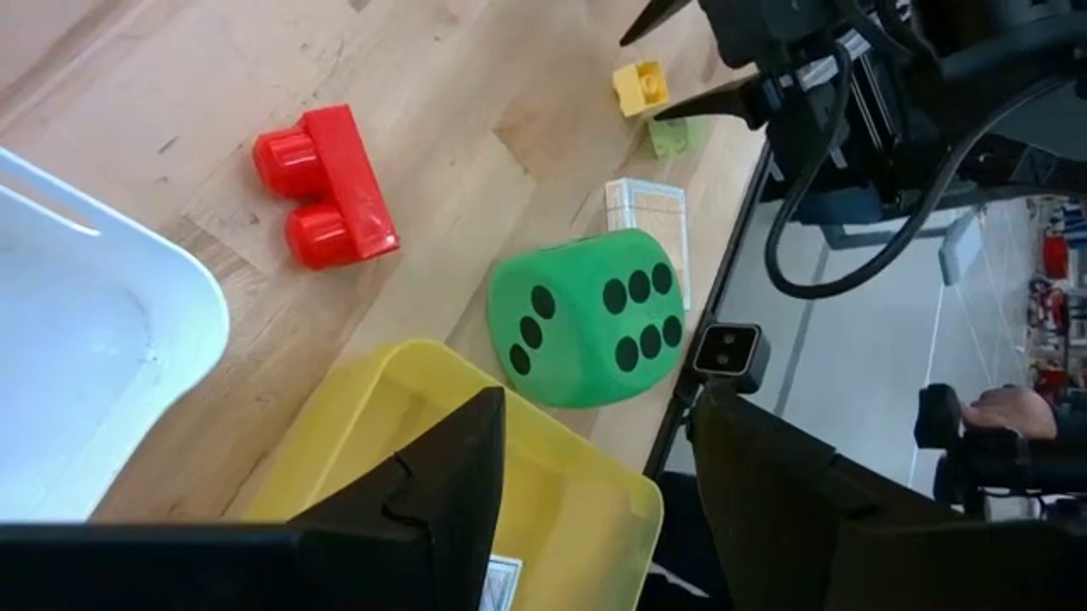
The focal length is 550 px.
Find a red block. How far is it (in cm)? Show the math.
Position in the image: (311, 160)
Opposite edges: (298, 125), (349, 261)
Size in pixels = √((349 − 298)² + (261 − 125)²) = 145 px
Actual size ≈ 5.8 cm
Distance from the camera = focal length × actual size / size in pixels = 550 × 5.8 / 145 = 22.0 cm
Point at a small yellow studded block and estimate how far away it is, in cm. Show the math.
Position in the image: (639, 84)
Opposite edges: (633, 63), (647, 107)
Size in pixels = √((647 − 633)² + (107 − 63)²) = 46 px
Actual size ≈ 3.1 cm
Distance from the camera = focal length × actual size / size in pixels = 550 × 3.1 / 46 = 37.1 cm
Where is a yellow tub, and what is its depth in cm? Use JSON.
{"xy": [580, 516], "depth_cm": 32.8}
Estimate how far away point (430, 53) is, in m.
0.29
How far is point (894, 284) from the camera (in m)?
3.21
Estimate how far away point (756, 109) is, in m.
0.33
